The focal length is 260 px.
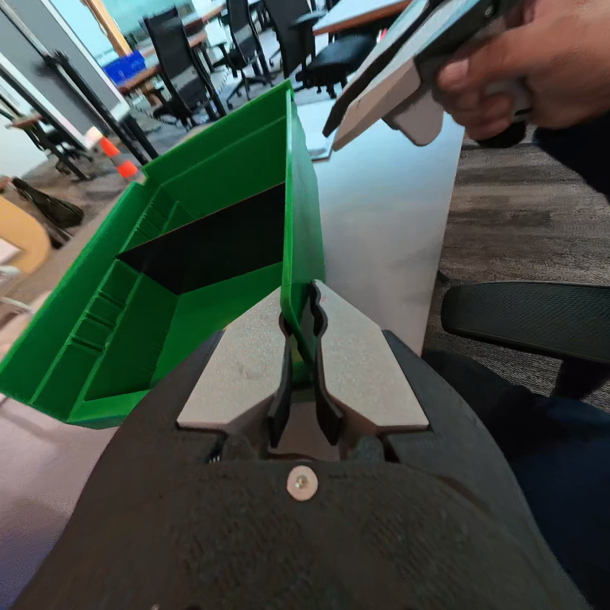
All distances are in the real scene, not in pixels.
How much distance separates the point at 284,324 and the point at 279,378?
1.22 inches

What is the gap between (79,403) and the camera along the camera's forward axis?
19.2 centimetres

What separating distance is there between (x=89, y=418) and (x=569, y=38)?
0.38 meters

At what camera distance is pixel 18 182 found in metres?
1.63

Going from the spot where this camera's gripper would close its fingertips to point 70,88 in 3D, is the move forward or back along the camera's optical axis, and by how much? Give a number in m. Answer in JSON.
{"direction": "forward", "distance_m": 0.509}

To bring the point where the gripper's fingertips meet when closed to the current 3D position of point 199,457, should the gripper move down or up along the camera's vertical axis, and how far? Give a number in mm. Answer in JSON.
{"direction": "down", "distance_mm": 49}

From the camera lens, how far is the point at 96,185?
10.685ft

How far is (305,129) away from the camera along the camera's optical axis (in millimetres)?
556

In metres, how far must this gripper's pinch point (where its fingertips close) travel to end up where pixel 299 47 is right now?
2.34

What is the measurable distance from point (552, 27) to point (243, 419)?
0.828 feet

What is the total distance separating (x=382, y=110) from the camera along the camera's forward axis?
16.7cm

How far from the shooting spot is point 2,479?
274 millimetres

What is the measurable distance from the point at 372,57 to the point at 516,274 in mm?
1167

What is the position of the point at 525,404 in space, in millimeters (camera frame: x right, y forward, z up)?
(262, 305, -119)

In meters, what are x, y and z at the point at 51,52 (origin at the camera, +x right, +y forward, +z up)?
(-0.622, 0.627, 0.620)

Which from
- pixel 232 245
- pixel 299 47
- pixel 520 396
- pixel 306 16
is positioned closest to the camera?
pixel 232 245

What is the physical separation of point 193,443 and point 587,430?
1.205ft

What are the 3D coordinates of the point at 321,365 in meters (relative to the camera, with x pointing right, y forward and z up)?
(0.005, 0.080, -0.019)

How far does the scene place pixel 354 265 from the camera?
0.997 ft

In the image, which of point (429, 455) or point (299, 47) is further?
point (299, 47)

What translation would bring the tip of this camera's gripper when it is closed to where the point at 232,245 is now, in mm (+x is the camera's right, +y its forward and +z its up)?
(-69, 93, 42)

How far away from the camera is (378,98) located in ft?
0.53

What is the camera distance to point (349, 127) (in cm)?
17.8

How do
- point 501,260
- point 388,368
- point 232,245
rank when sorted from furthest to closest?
1. point 501,260
2. point 232,245
3. point 388,368

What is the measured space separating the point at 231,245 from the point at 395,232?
0.20 metres

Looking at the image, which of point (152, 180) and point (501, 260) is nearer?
point (152, 180)

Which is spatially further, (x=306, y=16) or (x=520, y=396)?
(x=306, y=16)
